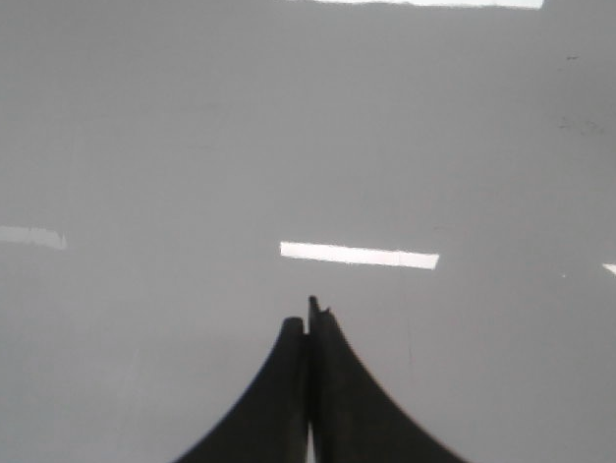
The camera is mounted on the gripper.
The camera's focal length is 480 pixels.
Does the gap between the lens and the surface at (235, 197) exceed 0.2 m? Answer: yes
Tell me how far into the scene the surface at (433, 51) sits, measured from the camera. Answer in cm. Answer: Roughly 38.9 cm from the viewpoint.
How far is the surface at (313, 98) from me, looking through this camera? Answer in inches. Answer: Approximately 15.2 in.
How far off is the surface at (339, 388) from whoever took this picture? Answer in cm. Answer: It's 8.2 cm away.
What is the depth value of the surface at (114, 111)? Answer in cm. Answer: Close to 39.0 cm.
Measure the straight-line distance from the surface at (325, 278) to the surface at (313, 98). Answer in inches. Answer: Around 5.7 in, point to point.
